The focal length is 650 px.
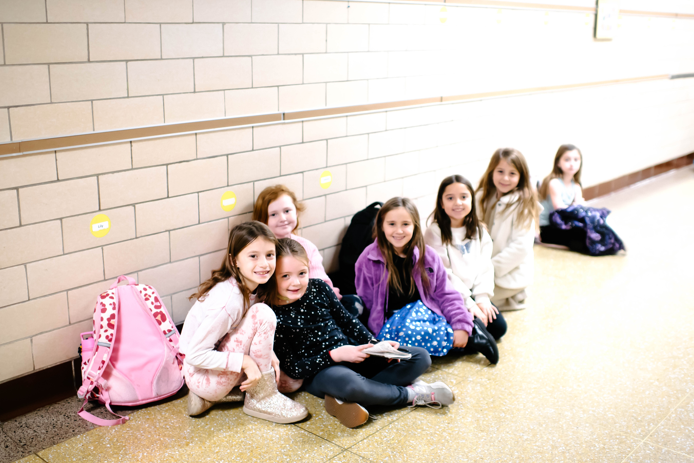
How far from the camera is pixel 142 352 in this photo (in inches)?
107

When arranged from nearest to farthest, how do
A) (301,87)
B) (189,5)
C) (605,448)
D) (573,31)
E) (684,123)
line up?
1. (605,448)
2. (189,5)
3. (301,87)
4. (573,31)
5. (684,123)

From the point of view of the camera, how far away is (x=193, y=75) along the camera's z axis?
2952 mm

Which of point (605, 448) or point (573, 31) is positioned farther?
point (573, 31)

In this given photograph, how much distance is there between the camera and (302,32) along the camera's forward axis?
11.1ft

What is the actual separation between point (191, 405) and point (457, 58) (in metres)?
2.93

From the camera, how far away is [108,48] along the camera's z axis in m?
2.64

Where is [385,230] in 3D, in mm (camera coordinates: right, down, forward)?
(182, -5, 3065)

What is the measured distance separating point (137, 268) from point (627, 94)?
218 inches

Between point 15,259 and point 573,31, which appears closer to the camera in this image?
point 15,259

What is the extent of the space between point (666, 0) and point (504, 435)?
19.9 ft

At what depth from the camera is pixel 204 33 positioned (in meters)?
2.96

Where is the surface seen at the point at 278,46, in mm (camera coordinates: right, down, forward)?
(-346, -929, 3282)

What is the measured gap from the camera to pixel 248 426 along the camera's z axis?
257cm

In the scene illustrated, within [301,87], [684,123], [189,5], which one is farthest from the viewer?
[684,123]

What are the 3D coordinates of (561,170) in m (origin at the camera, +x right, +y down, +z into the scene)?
(1.65, -0.47, 4.99)

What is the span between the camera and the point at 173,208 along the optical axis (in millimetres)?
2993

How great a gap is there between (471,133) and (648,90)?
339 centimetres

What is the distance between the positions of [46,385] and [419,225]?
1757 millimetres

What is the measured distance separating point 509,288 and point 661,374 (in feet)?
3.18

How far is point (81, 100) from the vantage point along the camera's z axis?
2590 mm

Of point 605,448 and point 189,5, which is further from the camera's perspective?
point 189,5

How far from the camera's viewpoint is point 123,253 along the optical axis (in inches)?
112
